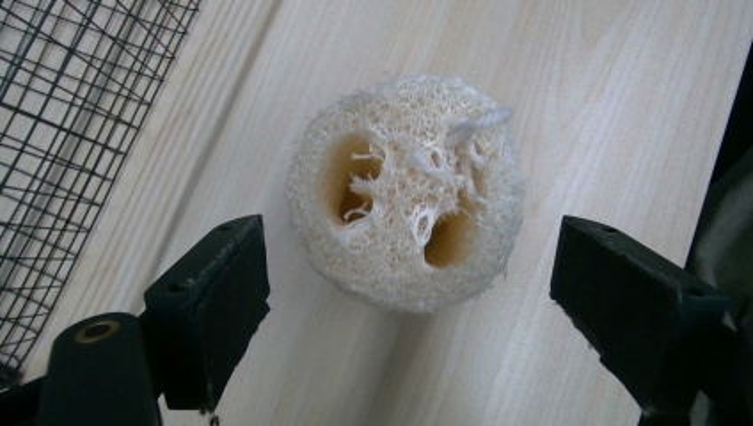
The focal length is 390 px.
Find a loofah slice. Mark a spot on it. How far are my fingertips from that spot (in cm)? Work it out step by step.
Where the fingertips would meet: at (409, 238), depth ≈ 11.4 cm
Loofah slice: at (405, 190), depth ≈ 9.7 cm
Forward = object depth - fingertip depth = 9.7 - 11.4 = -1.7 cm
Right of the fingertips ≈ -0.2 cm
Down from the fingertips ≈ -1.3 cm
Straight-line distance = sqrt(forward^2 + right^2 + down^2) = sqrt((-1.7)^2 + (-0.2)^2 + (-1.3)^2) = 2.1 cm
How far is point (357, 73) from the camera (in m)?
0.18
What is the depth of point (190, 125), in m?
0.18
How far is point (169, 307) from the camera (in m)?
0.06
